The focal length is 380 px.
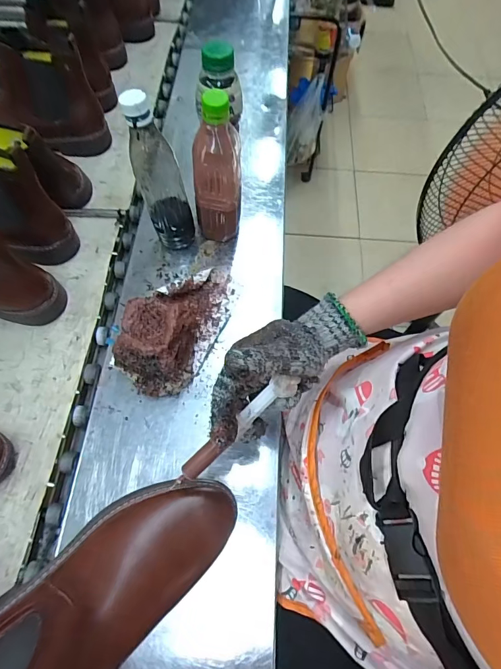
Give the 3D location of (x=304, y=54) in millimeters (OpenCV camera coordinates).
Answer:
(178, -929, 1250)

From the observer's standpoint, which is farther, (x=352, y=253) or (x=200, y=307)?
(x=352, y=253)

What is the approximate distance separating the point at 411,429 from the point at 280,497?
223mm

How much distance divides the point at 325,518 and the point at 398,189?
1603 millimetres

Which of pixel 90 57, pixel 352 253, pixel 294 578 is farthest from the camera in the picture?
pixel 352 253

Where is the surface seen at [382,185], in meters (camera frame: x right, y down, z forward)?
(0.575, -0.647, 1.638)

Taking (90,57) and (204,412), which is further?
(90,57)

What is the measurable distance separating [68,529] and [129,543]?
0.114 meters

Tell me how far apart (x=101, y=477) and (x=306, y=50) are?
140.6 centimetres

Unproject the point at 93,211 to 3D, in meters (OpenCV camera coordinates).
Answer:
(-0.265, -0.208, 0.637)

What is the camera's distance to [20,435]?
18.46 inches

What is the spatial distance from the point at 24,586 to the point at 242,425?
232mm

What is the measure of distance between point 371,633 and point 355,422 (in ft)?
0.544

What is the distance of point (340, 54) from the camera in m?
1.235

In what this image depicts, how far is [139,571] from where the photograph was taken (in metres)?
0.317

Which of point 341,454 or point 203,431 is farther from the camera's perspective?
point 203,431

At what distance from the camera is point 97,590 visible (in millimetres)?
294

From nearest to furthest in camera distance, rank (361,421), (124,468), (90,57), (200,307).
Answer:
(361,421) → (124,468) → (200,307) → (90,57)

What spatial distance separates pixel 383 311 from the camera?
0.354 m

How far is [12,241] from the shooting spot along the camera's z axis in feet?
1.765

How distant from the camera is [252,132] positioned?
27.67 inches

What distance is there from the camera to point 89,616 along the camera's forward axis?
278 millimetres

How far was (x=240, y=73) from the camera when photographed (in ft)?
2.477
